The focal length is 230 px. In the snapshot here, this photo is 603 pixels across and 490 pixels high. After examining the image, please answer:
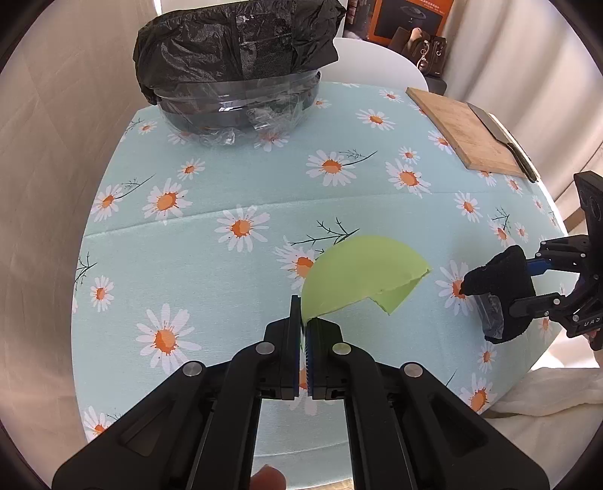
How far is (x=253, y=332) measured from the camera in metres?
0.184

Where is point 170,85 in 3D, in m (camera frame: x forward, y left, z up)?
(0.158, 0.126, 0.154)

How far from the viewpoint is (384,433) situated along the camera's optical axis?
0.041 meters

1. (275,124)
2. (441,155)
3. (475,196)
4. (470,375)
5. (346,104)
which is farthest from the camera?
(346,104)

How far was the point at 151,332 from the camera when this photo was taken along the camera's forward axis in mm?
172

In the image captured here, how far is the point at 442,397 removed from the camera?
4.8 centimetres

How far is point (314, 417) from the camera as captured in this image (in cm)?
15.4

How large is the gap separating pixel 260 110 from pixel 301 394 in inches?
10.96

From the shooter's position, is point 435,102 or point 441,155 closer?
point 441,155

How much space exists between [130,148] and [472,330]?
537mm

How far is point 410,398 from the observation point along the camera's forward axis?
0.169ft

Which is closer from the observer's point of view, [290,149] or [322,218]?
[322,218]

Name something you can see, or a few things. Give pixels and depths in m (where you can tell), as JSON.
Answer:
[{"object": "wooden cutting board", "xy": [465, 134], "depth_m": 0.335}, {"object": "round table", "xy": [225, 271], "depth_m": 0.205}, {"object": "black trash bag", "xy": [234, 49]}, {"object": "white chair", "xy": [381, 62], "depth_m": 0.443}, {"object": "cleaver", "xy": [505, 139]}]

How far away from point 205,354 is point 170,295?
65 mm

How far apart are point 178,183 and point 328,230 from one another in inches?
7.36

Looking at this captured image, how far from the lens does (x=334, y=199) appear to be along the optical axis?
0.250 meters

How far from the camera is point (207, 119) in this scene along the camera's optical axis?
22.6 centimetres

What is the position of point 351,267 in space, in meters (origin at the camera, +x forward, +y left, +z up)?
(0.096, -0.021, -0.009)
